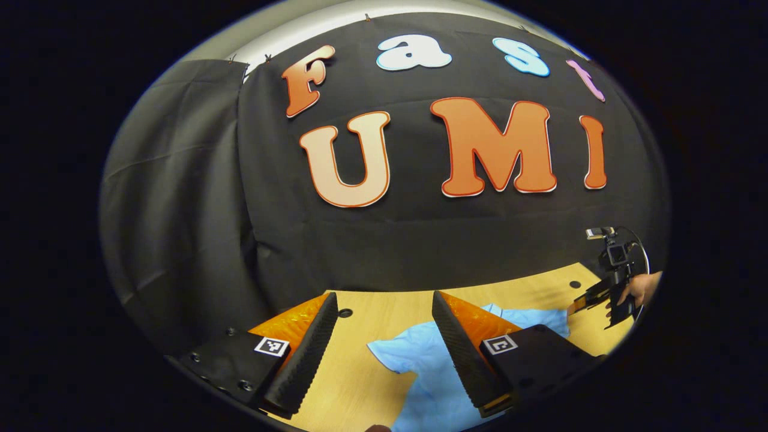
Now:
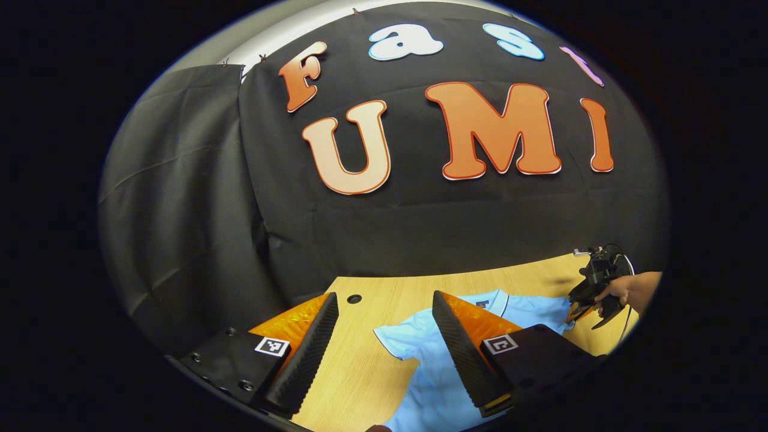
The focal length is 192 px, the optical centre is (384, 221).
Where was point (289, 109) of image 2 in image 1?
[288, 114]
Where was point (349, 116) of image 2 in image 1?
[350, 126]
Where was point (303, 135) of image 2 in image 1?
[301, 143]
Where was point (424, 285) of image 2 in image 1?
[416, 301]
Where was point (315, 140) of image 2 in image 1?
[313, 149]
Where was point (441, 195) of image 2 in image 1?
[439, 212]
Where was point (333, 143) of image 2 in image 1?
[331, 153]
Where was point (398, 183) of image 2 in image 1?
[395, 197]
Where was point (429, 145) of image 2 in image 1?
[430, 160]
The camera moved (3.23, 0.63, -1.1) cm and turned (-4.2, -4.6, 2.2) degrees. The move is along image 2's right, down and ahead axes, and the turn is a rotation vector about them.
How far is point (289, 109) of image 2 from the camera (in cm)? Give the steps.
In image 1: (288, 114)
Lens distortion: too large to triangulate
Estimated depth ≈ 51.8 cm
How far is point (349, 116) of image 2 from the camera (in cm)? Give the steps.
In image 1: (350, 126)
Lens distortion: too large to triangulate
Estimated depth ≈ 48.9 cm
